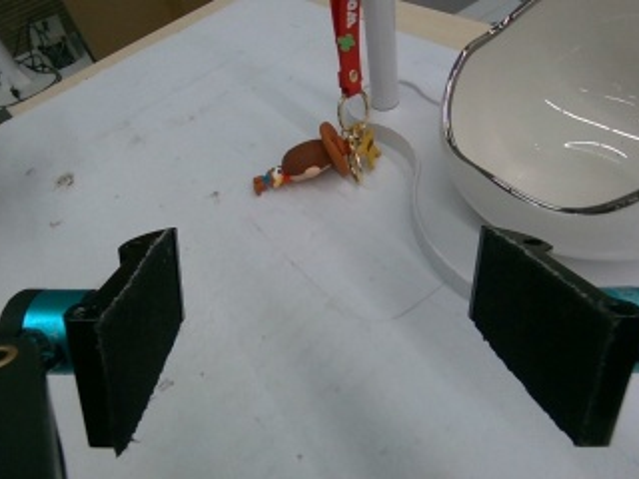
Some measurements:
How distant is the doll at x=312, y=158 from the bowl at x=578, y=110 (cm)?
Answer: 15.2
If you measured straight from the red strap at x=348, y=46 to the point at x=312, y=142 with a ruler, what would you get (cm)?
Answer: 6.4
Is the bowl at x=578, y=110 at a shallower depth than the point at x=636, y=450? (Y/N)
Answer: N
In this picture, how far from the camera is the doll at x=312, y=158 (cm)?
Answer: 29.3
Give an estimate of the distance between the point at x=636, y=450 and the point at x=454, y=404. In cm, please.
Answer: 6.7
